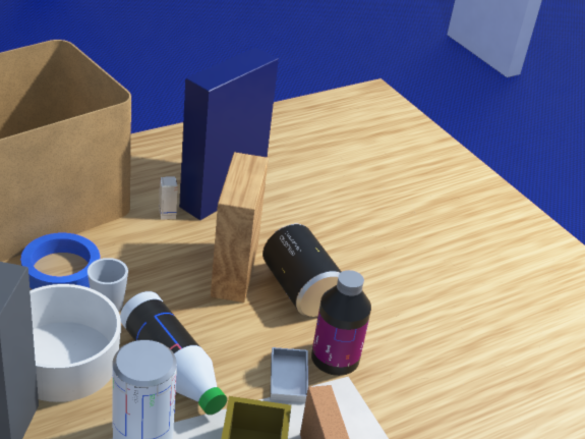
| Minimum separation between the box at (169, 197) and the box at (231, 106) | 0.9 cm |
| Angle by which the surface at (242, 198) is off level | 0° |
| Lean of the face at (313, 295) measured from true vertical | 0° |
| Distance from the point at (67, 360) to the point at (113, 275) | 13.3 cm |
